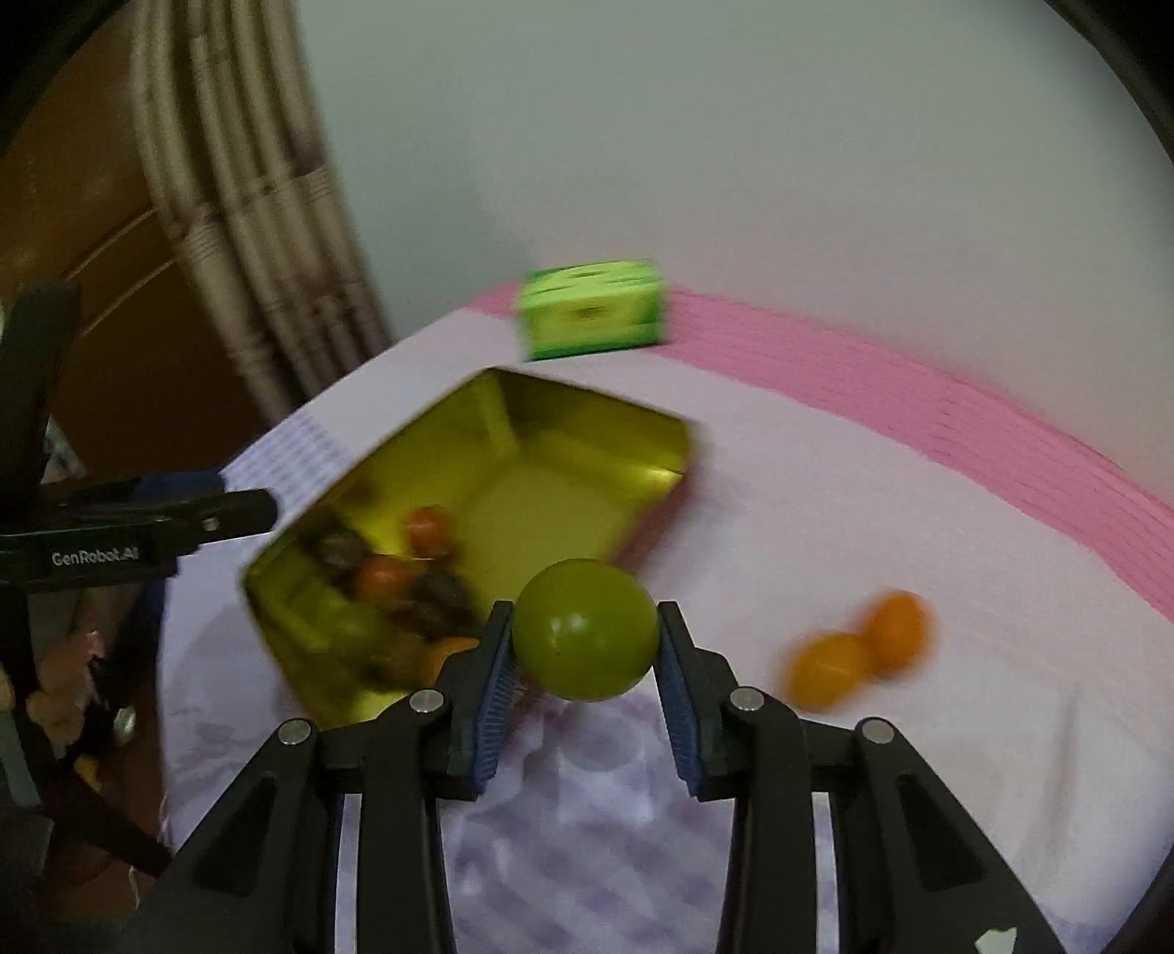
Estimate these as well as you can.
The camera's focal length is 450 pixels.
Copying the photo's arrangement of the green fruit near x=585, y=621 and the orange near x=899, y=624 onto a shelf, which side would the green fruit near x=585, y=621 occupy, left or right? Left
Turn this picture upside down. Is the green fruit near x=585, y=621 then on the right or left of the orange near x=899, y=624? Right
Facing the lens head-on, would the pink strip be off to your left or right? Left
If the camera rolled a full turn around its lens axis, which side of the image would the pink strip be on, left or right? Right
